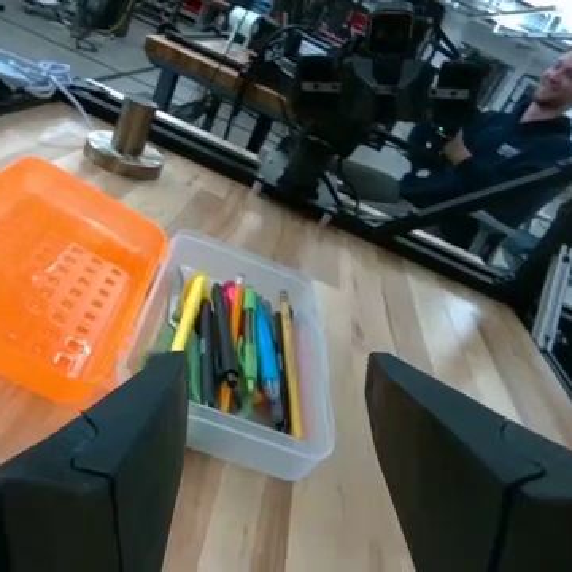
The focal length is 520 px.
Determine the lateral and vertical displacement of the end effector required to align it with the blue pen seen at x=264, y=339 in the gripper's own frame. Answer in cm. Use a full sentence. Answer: In gripper coordinates, pointing the fingers straight at the blue pen seen at x=264, y=339 calls for a shift of 0.8 centimetres to the right and 10.9 centimetres down.
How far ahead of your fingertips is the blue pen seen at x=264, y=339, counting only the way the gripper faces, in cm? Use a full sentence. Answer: Ignoring sideways offset, the blue pen seen at x=264, y=339 is ahead of the fingertips along the tool axis by 25.1 centimetres.
